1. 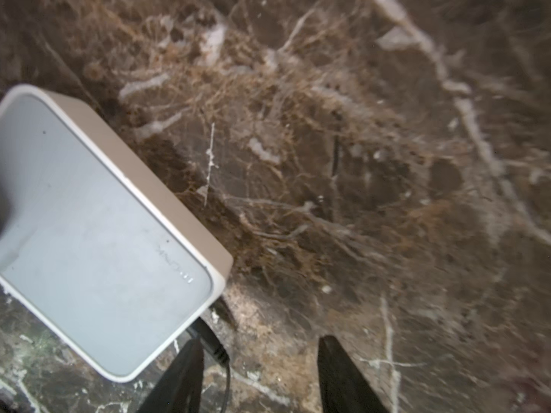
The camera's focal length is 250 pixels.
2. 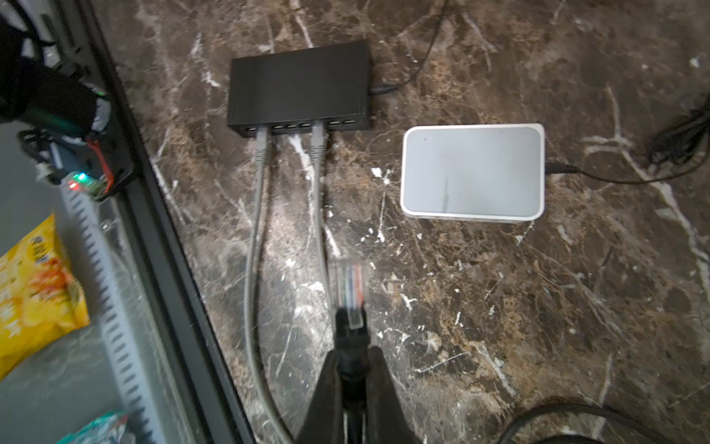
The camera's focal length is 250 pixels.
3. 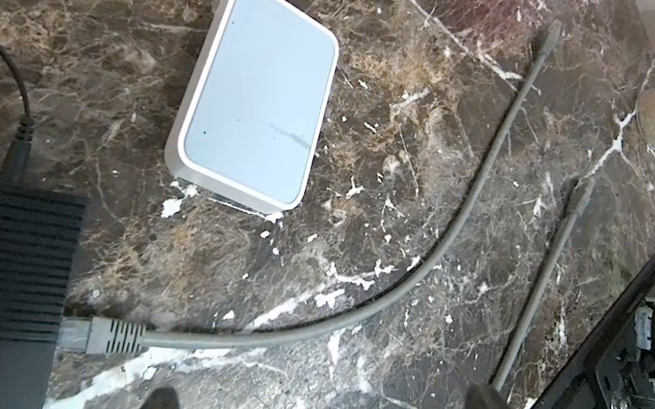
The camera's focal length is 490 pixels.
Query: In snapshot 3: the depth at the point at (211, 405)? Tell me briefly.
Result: About 9.5 inches from the camera.
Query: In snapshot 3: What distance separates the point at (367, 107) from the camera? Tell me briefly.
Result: Depth: 12.4 inches.
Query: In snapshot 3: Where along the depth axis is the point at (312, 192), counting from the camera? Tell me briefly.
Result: I'd say 11.2 inches.
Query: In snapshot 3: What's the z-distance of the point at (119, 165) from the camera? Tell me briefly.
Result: Around 9.0 inches.
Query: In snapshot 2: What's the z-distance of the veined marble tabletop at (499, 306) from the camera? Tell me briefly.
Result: It's about 7.9 inches away.
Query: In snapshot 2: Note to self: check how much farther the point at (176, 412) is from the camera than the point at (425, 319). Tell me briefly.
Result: That's about 1.5 inches.
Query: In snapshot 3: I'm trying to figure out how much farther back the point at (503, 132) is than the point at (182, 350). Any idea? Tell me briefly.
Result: Estimated 5.9 inches.
